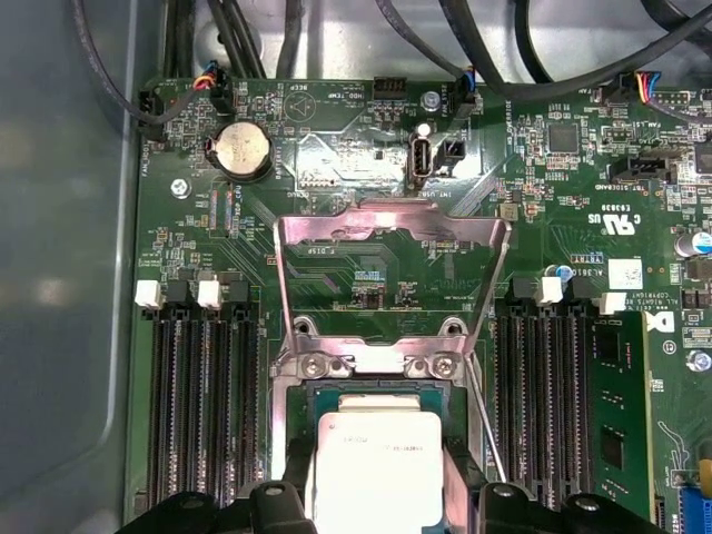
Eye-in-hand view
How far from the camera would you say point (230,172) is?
approx. 16.1 centimeters
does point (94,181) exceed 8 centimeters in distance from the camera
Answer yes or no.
yes
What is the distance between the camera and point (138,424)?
approx. 15.6 centimeters
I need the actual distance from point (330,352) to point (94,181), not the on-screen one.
approx. 9.7 centimeters
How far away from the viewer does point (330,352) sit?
approx. 15.7 centimeters
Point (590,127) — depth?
approx. 17.1 centimeters
